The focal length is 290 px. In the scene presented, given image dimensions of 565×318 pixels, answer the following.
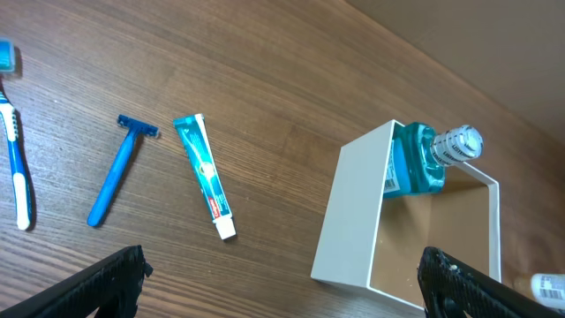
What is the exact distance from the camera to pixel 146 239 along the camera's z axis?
0.928 feet

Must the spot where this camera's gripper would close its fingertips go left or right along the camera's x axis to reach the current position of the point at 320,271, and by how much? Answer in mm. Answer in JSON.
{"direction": "right", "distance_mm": 44}

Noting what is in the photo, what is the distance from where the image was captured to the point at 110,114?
30.1 centimetres

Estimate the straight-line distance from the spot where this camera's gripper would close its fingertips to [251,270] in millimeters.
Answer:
240

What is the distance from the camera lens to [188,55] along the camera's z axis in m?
0.36

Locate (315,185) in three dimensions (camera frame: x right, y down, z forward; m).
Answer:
(0.043, 0.035, 0.379)

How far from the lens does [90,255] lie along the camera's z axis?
0.26 meters

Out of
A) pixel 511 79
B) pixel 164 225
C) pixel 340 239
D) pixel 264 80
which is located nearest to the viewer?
pixel 164 225

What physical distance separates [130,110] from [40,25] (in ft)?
0.41

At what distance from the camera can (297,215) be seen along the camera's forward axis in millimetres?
357

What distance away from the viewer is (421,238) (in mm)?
428

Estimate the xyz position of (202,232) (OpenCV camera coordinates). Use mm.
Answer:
(-86, 78, 306)

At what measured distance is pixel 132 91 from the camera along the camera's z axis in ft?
1.04

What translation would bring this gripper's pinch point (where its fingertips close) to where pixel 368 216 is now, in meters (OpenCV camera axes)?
(0.087, 0.024, 0.192)

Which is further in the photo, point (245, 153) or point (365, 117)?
point (365, 117)

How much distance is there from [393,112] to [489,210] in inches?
7.96

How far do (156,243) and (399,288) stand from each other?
0.32m

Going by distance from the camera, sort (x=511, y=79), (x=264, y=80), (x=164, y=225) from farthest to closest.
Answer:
(x=511, y=79) → (x=264, y=80) → (x=164, y=225)

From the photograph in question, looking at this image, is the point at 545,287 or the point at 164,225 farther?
the point at 545,287

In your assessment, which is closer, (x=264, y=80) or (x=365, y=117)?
(x=264, y=80)

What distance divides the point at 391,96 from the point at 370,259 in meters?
0.32

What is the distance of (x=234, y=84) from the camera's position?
1.221 ft

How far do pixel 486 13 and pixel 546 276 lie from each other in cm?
43.9

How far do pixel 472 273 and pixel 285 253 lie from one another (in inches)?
11.05

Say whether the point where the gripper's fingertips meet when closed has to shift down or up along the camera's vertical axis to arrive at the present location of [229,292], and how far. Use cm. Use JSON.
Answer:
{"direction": "down", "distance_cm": 10.6}

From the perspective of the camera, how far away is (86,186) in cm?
27.4

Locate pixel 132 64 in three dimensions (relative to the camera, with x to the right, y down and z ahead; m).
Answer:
(-0.172, -0.108, 0.325)
